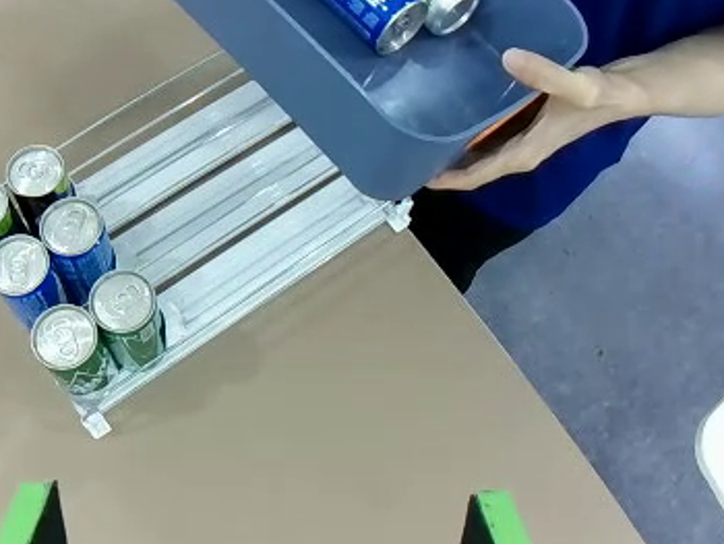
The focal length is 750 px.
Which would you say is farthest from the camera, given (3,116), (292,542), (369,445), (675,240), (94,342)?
(675,240)

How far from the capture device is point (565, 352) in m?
1.743

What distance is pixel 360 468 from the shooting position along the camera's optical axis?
67.1 cm

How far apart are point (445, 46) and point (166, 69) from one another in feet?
1.214

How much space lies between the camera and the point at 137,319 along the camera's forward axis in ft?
1.791

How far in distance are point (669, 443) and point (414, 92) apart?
148.0 centimetres

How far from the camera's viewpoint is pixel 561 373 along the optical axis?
172.3 centimetres

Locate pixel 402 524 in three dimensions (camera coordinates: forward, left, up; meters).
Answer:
(0.659, -0.041, -0.230)

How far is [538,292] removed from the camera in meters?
1.785

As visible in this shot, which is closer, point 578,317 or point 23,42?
point 23,42

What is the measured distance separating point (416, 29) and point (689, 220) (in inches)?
64.91

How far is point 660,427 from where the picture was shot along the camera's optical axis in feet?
5.641

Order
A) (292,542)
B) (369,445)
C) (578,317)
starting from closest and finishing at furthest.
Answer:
(292,542)
(369,445)
(578,317)

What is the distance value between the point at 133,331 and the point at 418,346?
0.947ft

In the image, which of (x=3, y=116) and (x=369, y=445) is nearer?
(x=369, y=445)

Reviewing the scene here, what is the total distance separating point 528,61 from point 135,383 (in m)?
0.440

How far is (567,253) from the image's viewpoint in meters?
1.836

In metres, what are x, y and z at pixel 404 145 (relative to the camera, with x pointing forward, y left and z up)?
(0.431, -0.025, 0.073)

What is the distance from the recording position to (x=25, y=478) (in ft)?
2.004

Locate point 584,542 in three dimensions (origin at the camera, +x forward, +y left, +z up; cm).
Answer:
(68.2, -22.5, -26.1)

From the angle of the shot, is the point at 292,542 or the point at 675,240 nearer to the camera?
the point at 292,542

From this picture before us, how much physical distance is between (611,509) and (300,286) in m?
0.384

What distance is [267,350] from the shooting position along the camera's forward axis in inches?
27.38
